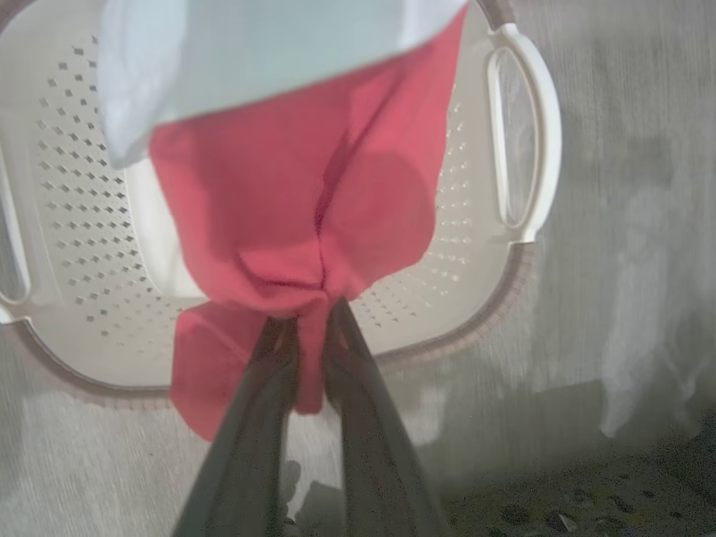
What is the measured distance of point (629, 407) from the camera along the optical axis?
15.26 inches

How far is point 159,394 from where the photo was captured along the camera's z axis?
189mm

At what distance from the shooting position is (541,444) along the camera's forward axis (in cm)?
37.2

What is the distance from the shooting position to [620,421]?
1.263ft

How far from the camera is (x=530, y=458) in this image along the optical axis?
37.1 cm

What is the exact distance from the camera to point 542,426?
0.373m
